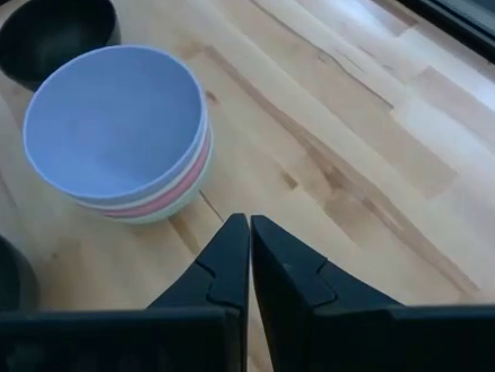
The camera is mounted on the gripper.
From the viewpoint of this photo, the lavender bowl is 36.9 centimetres away.
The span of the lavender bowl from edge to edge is 16.2 centimetres.
